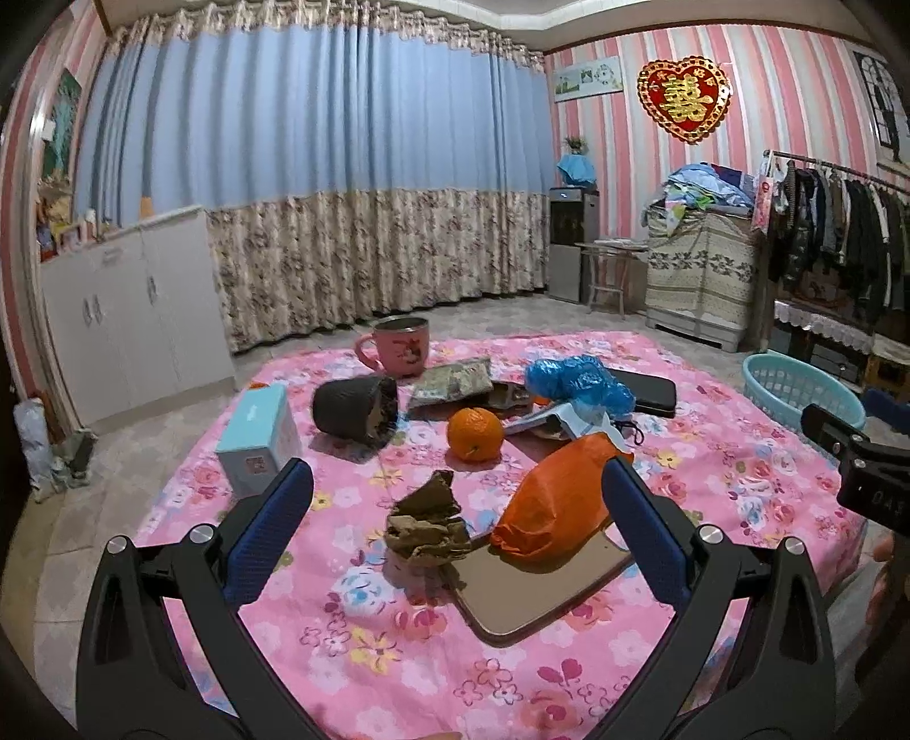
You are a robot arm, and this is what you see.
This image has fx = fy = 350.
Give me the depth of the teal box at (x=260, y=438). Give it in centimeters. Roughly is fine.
23cm.
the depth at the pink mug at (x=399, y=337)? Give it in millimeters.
456mm.
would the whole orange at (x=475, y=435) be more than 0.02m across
Yes.
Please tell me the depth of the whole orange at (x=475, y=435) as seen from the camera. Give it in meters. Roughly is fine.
0.30m.
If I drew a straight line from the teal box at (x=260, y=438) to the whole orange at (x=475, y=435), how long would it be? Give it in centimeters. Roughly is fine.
18cm.
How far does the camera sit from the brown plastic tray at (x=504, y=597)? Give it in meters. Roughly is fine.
0.17m.
